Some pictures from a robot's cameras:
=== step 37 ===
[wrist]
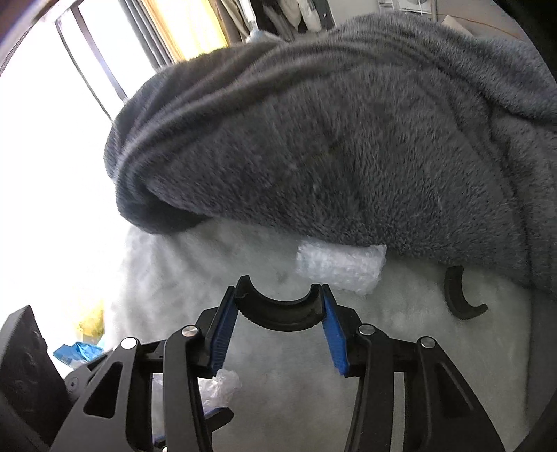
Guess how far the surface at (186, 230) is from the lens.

~0.264 m.

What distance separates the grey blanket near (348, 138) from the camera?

~0.128 m.

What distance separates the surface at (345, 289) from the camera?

~0.149 m.

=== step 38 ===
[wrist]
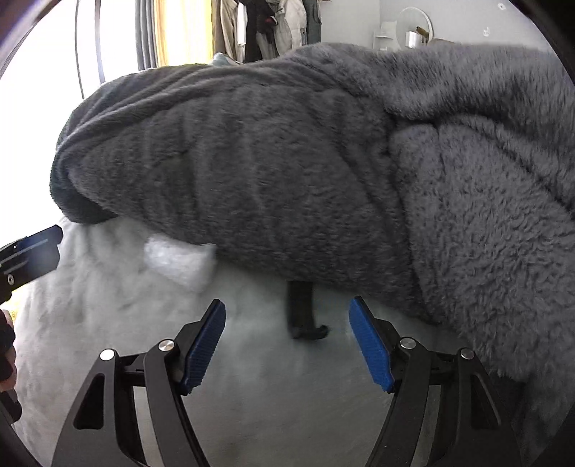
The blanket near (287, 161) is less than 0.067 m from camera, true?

No.

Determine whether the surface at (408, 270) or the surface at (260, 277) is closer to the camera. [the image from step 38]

The surface at (408, 270).

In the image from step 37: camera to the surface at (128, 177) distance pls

~0.161 m.

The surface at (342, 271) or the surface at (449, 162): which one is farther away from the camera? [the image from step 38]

The surface at (342, 271).

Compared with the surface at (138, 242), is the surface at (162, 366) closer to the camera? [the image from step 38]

Yes.

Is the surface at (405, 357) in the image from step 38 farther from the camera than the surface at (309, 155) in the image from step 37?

No.

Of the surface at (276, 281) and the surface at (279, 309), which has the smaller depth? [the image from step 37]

The surface at (279, 309).

